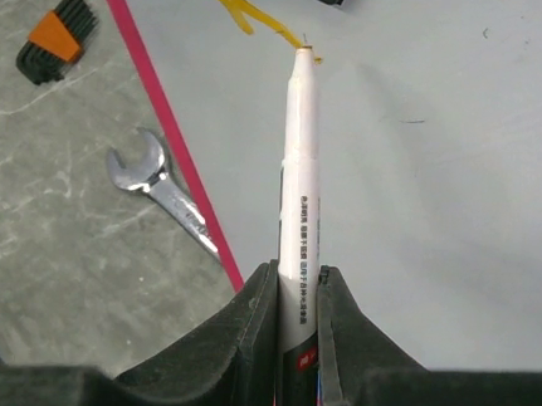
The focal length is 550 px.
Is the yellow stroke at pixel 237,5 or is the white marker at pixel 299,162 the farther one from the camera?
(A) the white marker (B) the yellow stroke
B
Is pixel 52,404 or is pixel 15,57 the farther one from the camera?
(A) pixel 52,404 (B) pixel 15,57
B
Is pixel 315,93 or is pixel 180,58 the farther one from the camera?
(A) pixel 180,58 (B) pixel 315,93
A
